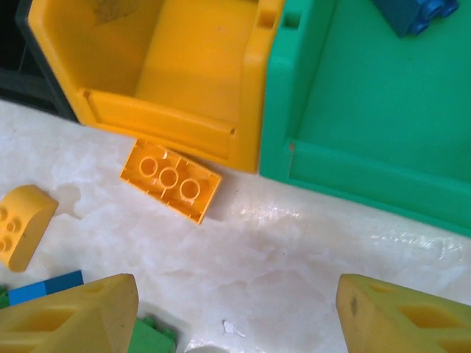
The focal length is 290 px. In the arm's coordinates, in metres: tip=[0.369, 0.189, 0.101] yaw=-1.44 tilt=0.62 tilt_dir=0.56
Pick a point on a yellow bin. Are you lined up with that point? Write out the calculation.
Yellow bin: at (163, 122)
Spot straight below the gripper: (277, 251)
Error right in the picture: about -0.056 m
Error up in the picture: about 0.073 m
Picture right, in the arm's axes = (cos(yaw), sin(yaw)) = (cos(-1.44), sin(-1.44)) = (0.130, -0.991)
Picture up, in the arm's axes = (-sin(yaw), cos(yaw)) = (0.991, 0.130)
Move = error right * picture right + error up * picture up = -0.056 * (0.130, -0.991) + 0.073 * (0.991, 0.130) = (0.065, 0.065) m
Goal = tip + move = (0.369, 0.189) + (0.065, 0.065) = (0.434, 0.254) m
Distance to move = sqrt(0.065^2 + 0.065^2) = 0.092 m
Lined up (within 0.02 m)? 0.092 >= 0.02, so no
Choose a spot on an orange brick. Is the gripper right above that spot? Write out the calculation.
Orange brick: at (170, 181)
Spot straight below the gripper: (277, 251)
Error right in the picture: about -0.063 m
Error up in the picture: about 0.043 m
Picture right, in the arm's axes = (cos(yaw), sin(yaw)) = (cos(-1.44), sin(-1.44)) = (0.130, -0.991)
Picture up, in the arm's axes = (-sin(yaw), cos(yaw)) = (0.991, 0.130)
Move = error right * picture right + error up * picture up = -0.063 * (0.130, -0.991) + 0.043 * (0.991, 0.130) = (0.034, 0.068) m
Goal = tip + move = (0.369, 0.189) + (0.034, 0.068) = (0.403, 0.257) m
Distance to move = sqrt(0.034^2 + 0.068^2) = 0.076 m
Lined up (within 0.02 m)? 0.076 >= 0.02, so no
